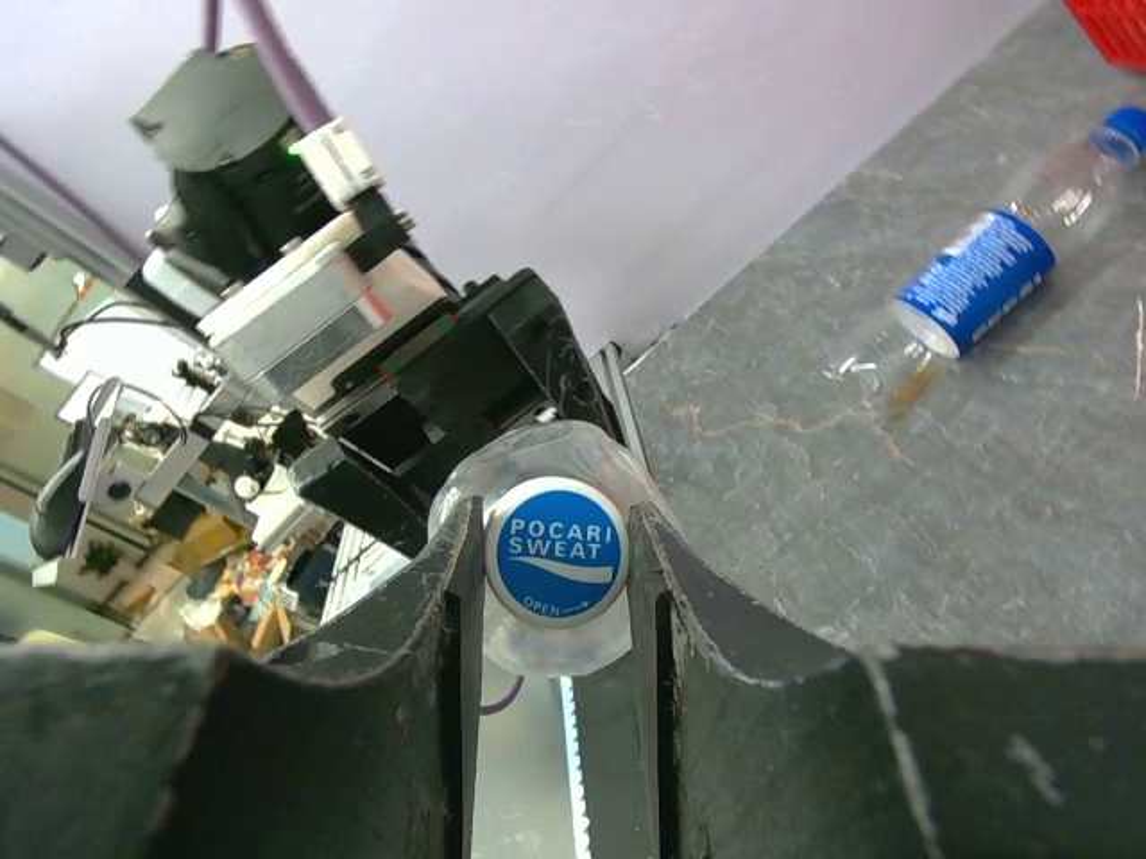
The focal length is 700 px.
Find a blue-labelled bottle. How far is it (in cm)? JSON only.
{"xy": [1060, 201], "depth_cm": 42.9}
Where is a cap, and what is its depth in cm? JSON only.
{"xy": [555, 532], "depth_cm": 12.3}
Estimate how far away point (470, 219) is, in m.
0.756
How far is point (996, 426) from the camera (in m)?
0.412
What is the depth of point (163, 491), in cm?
84.5
